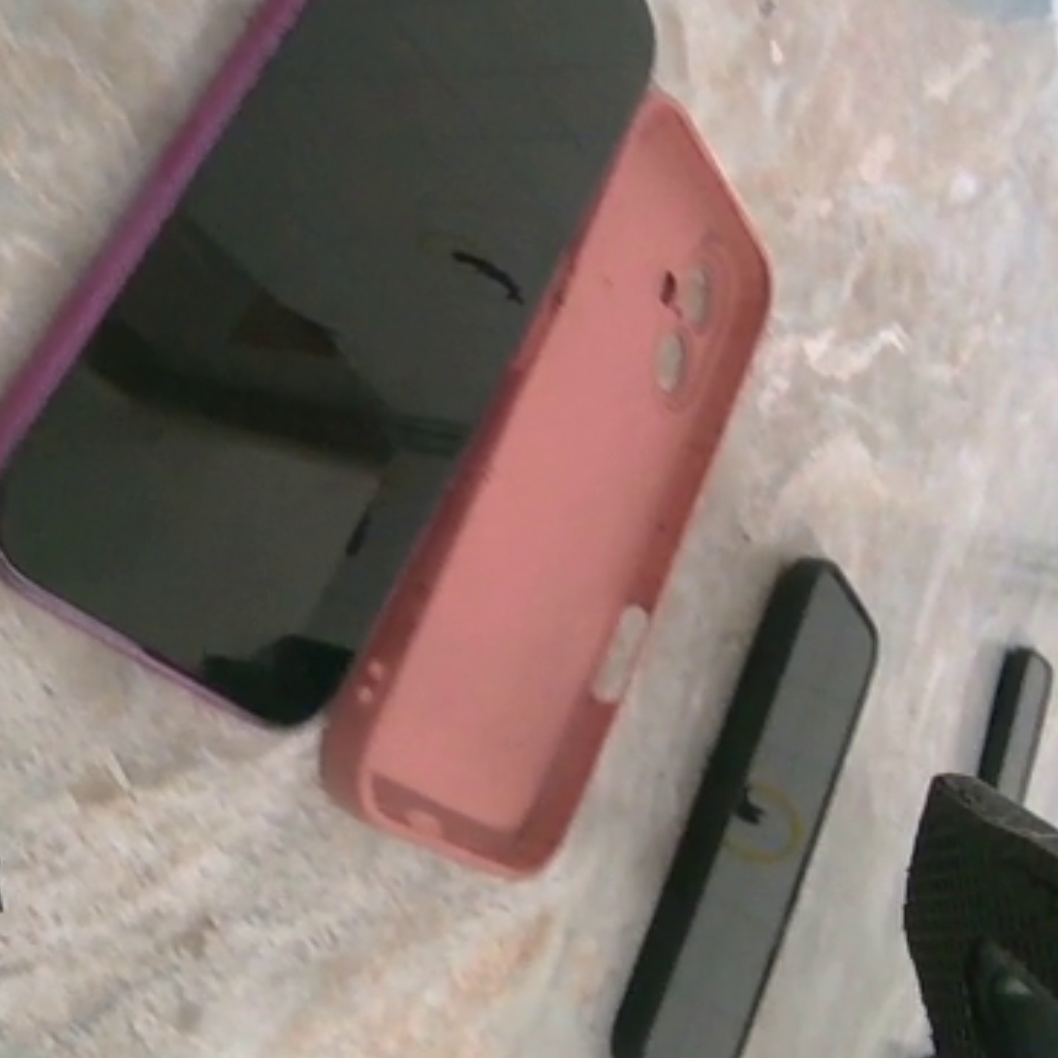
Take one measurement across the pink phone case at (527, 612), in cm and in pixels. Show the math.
Physical size: about 15.1 cm
Opposite edges: (415, 838), (734, 198)
Size in pixels = sqrt((734 - 415)^2 + (838 - 198)^2) = 715 px
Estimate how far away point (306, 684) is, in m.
0.171
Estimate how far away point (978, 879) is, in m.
0.085
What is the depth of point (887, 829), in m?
0.458
